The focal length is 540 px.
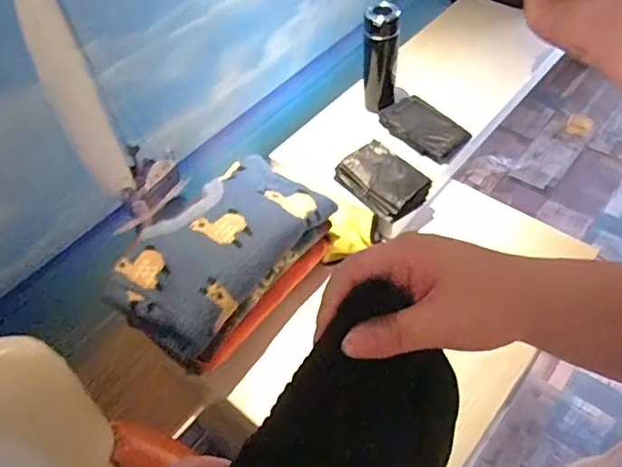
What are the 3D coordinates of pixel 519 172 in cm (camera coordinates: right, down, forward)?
(79.9, -23.4, 207.4)

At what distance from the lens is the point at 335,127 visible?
3.641 ft

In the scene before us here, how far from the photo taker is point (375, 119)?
1.105 metres

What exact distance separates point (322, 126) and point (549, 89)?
1.619 meters

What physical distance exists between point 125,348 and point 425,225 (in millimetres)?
776

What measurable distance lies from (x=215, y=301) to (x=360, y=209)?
354mm

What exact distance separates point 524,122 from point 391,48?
1.367m

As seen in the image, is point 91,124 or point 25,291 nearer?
point 91,124

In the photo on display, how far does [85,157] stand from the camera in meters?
0.797

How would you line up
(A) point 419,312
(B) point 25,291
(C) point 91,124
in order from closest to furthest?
(A) point 419,312
(C) point 91,124
(B) point 25,291

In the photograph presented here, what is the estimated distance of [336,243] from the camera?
944 mm

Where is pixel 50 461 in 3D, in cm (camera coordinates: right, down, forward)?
(-35.4, 30.9, 73.5)

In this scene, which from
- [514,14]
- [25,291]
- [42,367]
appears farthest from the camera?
[514,14]

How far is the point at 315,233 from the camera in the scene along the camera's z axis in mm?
872

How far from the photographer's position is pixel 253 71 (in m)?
1.017

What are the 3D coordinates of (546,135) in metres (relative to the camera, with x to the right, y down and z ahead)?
(0.946, -0.394, 2.174)

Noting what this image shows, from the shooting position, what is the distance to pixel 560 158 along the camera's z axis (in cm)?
211.5

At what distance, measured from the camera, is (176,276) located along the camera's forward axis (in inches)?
29.91

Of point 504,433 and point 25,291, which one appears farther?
point 504,433

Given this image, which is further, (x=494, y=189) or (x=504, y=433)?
(x=494, y=189)

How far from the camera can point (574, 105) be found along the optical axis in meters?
2.324

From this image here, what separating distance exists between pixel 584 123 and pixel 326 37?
4.700 feet

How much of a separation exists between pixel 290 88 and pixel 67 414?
0.742 m
